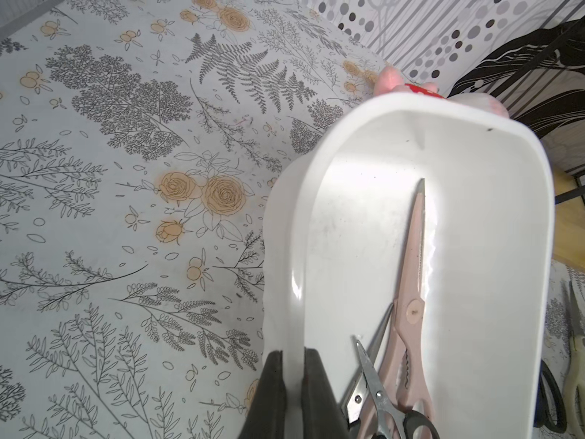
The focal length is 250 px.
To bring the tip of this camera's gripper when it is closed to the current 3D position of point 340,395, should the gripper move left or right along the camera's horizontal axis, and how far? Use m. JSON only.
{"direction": "right", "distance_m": 0.030}

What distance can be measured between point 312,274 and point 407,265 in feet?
0.230

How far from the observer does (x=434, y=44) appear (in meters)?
0.397

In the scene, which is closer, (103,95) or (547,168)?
(547,168)

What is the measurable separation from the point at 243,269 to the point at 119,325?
90mm

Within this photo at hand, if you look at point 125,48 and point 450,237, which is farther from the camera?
point 125,48

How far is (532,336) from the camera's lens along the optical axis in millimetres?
139

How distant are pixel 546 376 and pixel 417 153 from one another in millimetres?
317

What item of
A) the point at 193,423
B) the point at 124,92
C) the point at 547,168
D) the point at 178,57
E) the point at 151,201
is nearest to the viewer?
the point at 547,168

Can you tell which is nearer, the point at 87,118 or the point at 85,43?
the point at 87,118

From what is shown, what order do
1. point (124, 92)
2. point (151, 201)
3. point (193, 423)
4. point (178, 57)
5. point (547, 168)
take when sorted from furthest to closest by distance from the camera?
point (178, 57) → point (124, 92) → point (151, 201) → point (193, 423) → point (547, 168)

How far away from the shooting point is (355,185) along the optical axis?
15.0 centimetres

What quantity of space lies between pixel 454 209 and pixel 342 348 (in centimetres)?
11.2

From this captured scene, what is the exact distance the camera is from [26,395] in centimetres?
13.6

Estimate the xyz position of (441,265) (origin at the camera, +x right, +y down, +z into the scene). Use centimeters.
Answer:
(10.6, 3.0, 17.7)

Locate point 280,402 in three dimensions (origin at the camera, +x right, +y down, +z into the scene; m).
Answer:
(-0.003, 0.049, 0.070)

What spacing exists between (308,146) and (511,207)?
0.189 meters

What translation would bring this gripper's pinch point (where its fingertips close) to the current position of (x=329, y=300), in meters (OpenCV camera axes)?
(0.022, -0.007, 0.049)

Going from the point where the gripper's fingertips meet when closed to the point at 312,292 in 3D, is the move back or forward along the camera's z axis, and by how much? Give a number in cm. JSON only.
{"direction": "forward", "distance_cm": 4.5}

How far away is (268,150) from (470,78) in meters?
0.393

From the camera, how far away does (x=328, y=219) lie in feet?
0.469

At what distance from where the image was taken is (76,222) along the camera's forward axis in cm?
17.3

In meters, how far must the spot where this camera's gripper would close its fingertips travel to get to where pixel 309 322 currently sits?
0.045

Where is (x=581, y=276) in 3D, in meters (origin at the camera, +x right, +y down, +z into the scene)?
(0.458, 0.084, 0.395)

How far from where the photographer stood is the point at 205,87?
255 millimetres

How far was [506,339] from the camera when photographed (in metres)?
0.149

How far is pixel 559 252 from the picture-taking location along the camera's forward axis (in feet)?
1.275
